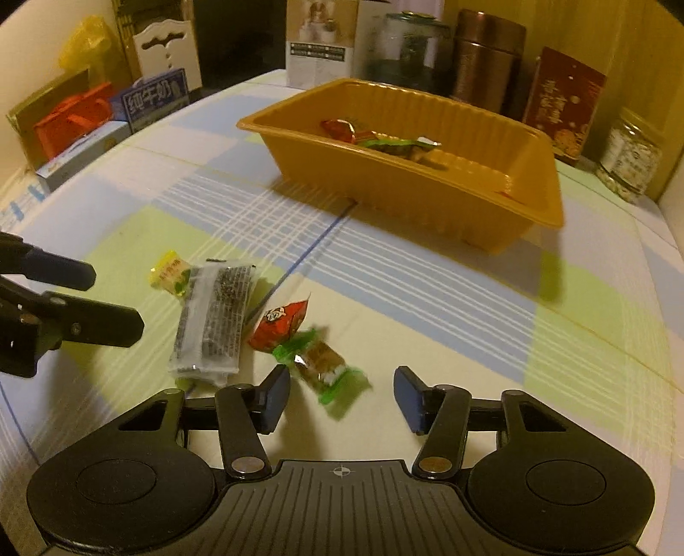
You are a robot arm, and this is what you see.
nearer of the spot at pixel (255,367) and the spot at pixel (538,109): The spot at pixel (255,367).
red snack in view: Yes.
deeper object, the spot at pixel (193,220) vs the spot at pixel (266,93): The spot at pixel (266,93).
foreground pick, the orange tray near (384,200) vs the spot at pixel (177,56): The orange tray near (384,200).
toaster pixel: Not visible.
